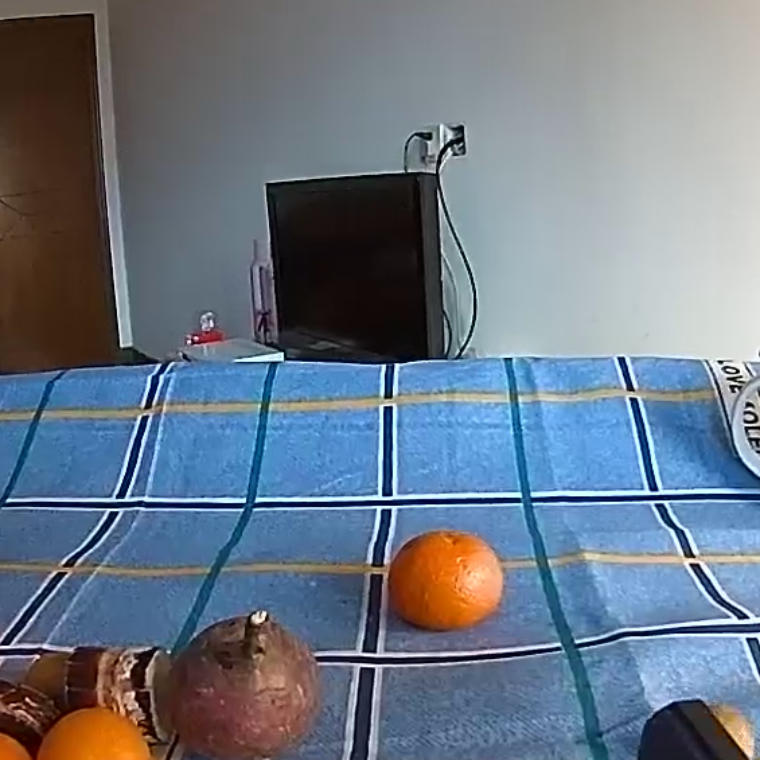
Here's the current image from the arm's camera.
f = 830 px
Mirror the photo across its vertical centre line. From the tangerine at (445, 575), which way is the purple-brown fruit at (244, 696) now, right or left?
right

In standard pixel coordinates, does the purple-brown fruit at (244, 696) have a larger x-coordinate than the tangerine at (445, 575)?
no

